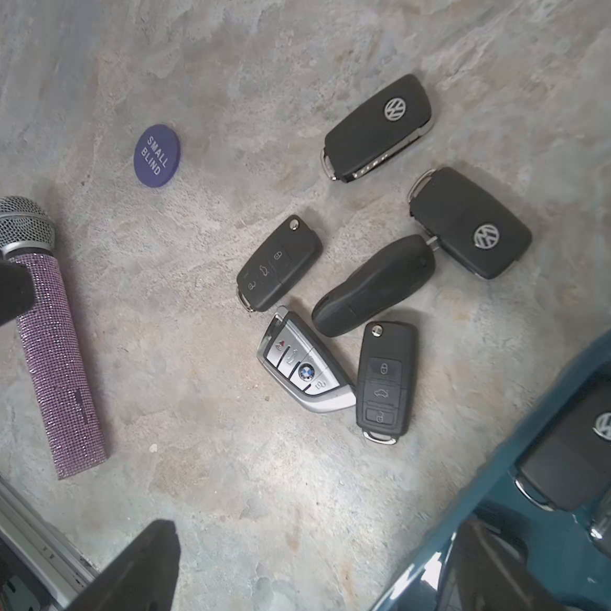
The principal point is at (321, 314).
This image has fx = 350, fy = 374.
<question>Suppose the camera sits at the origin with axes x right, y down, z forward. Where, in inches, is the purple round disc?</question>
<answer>(-5.3, -5.8, 12.2)</answer>
